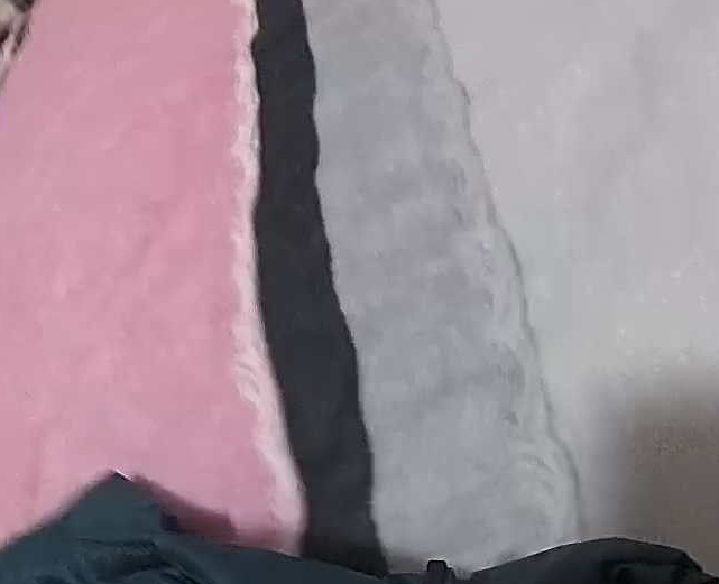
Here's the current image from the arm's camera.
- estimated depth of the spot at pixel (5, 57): 27.5 in.
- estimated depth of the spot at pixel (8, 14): 29.6 in.
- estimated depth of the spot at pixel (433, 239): 7.6 in.
